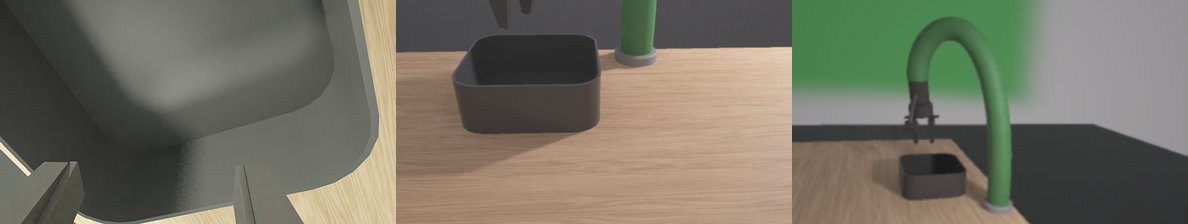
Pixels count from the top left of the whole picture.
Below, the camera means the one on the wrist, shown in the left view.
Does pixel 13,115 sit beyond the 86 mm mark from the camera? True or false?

true

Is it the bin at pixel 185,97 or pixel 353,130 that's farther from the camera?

the bin at pixel 185,97

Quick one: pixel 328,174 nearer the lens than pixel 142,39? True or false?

true

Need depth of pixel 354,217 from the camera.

308 mm

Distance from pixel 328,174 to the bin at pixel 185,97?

119 mm

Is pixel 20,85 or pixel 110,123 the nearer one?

pixel 20,85

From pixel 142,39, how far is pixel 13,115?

99 mm

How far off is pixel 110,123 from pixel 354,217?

250 mm

